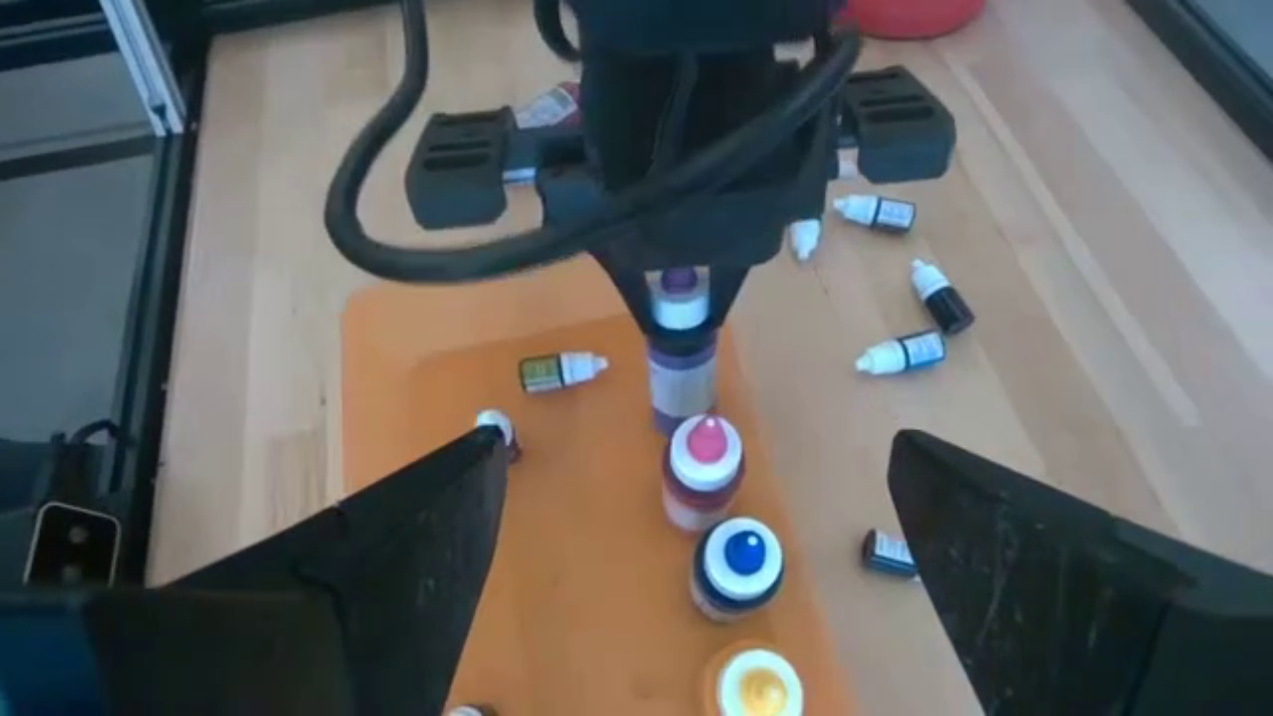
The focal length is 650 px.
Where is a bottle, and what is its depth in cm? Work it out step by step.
Pixel: (911, 351)
Edges: (855, 363), (943, 345)
Size in the image = √((943 - 855)² + (363 - 345)²) = 90 px
Actual size ≈ 4.8 cm
Depth = focal length × actual size / size in the image = 650 × 4.8 / 90 = 34.7 cm
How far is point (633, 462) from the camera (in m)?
0.348
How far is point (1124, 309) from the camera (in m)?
0.378
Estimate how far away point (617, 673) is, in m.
0.303
